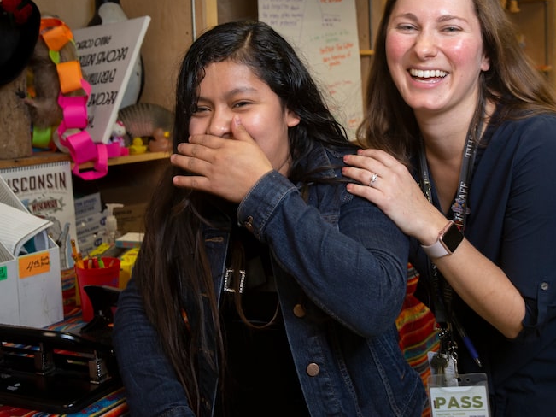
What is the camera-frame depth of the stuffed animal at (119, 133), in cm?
208.2
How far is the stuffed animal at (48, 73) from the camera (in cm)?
183.7
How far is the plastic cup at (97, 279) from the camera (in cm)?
148.1
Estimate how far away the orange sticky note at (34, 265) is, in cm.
137.5
